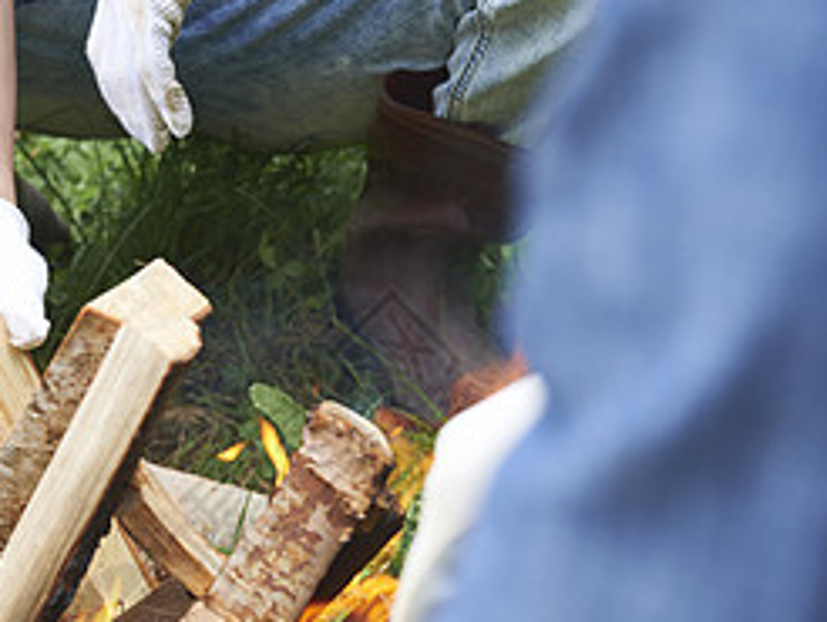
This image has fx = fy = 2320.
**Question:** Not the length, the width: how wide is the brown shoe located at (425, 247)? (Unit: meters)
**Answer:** 0.124 m.

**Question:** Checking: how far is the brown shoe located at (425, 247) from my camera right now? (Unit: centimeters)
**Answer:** 175.7 cm.

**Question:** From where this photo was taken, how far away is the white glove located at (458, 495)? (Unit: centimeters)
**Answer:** 97.8 cm.

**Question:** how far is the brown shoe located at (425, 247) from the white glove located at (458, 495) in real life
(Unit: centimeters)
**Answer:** 80.2 cm.

